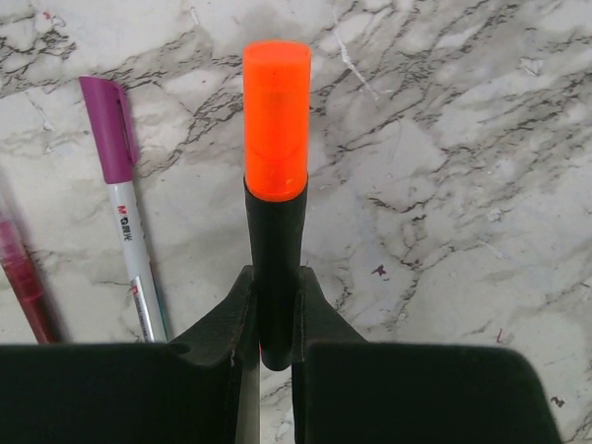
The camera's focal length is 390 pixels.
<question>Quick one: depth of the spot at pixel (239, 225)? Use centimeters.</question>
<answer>18 centimeters, roughly.</answer>
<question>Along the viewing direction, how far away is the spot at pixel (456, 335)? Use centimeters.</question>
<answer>Somewhere near 20 centimeters.</answer>
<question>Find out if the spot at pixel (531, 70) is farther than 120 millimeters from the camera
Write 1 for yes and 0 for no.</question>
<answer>1</answer>
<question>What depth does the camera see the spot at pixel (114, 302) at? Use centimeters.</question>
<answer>Roughly 18 centimeters.</answer>
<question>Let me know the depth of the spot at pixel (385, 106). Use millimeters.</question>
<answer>170 millimeters, roughly.</answer>
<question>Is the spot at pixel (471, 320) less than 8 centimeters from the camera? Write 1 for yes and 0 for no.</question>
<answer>0</answer>
